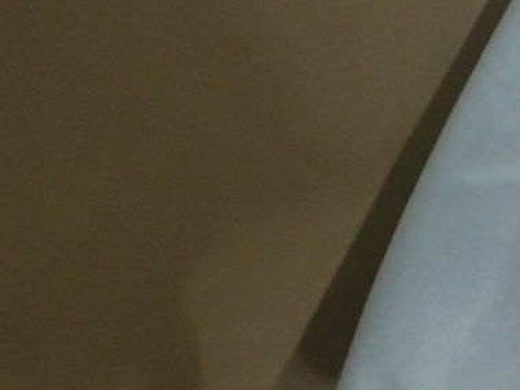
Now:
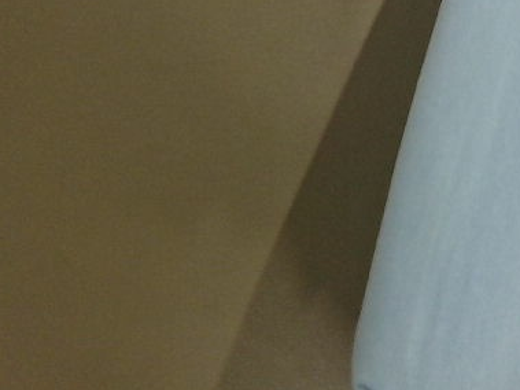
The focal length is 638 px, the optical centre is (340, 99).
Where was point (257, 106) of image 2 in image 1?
[325, 93]
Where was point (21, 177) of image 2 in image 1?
[41, 147]
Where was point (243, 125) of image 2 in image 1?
[306, 114]
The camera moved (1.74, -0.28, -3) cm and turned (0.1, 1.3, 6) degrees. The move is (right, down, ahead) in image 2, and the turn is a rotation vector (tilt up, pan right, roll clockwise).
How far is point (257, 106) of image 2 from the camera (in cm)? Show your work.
In image 1: (325, 93)
Lens distortion: small
With the camera's turn undone = (325, 93) rotated by (-0.1, -1.3, -6) degrees = (310, 96)
Shift in x = 310 − 257 = 53 px
Pixels from centre = 310 − 340 = -30 px
Depth = (focal length × move right − pixels from centre × move ahead) ÷ shift = (638 × 1.74 − (-30) × (-3)) ÷ 53 = (1110.12 − 90) ÷ 53 = 1020.12 ÷ 53 = 19.2 cm
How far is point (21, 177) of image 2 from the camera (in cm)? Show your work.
In image 1: (41, 147)
Lens distortion: small
With the camera's turn undone = (41, 147) rotated by (-0.1, -1.3, -6) degrees = (30, 181)
Shift in x = 30 − 21 = 9 px, too small to triangulate
Depth by eye ≈ 18.0 cm
